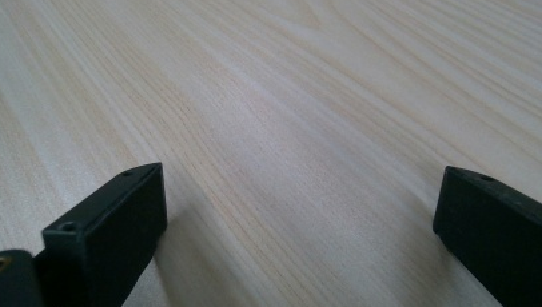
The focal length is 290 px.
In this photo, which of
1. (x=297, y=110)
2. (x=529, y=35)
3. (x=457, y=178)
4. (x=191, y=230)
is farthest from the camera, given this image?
(x=529, y=35)

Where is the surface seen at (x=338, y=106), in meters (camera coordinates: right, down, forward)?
(0.028, -0.020, 0.121)

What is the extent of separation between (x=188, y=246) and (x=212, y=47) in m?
0.09

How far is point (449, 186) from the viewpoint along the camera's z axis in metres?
0.08

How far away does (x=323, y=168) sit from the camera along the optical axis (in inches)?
4.22

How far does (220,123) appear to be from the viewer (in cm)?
11.7

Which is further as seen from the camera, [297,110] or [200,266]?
[297,110]

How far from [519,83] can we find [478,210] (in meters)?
0.09

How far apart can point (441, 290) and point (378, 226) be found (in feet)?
0.08

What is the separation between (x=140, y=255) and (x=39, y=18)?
0.492 ft

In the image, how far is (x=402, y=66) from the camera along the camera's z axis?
0.13m

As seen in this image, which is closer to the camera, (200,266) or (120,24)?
(200,266)

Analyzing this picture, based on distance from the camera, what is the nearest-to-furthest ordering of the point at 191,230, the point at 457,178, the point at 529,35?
the point at 457,178, the point at 191,230, the point at 529,35

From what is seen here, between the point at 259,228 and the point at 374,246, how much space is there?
38 mm

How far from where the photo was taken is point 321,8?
14.9cm

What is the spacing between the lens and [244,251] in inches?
3.69

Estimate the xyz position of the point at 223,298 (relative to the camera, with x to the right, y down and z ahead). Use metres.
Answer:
(-0.014, 0.044, 0.087)

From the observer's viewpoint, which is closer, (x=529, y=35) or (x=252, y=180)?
(x=252, y=180)

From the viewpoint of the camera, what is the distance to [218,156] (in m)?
0.11

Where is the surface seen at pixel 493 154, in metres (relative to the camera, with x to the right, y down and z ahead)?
(0.085, 0.000, 0.110)

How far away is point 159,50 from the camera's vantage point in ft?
0.45

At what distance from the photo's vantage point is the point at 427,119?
0.385ft

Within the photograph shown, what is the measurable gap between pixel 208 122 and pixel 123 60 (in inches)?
2.17
